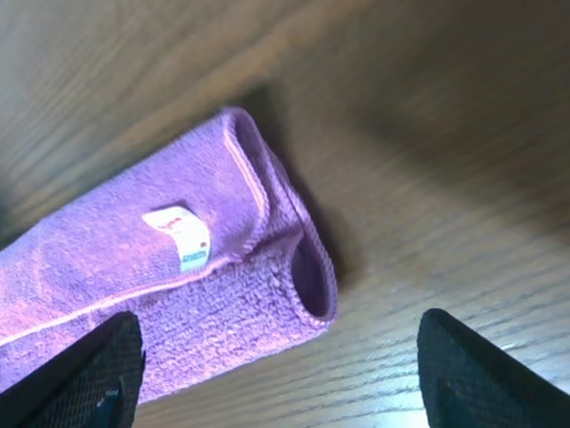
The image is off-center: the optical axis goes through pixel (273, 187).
(1) Write the position of the tag relative to the camera as x, y, z, in m, using the axes x right, y down, z forward.
Solution: [-0.045, 0.016, 0.194]
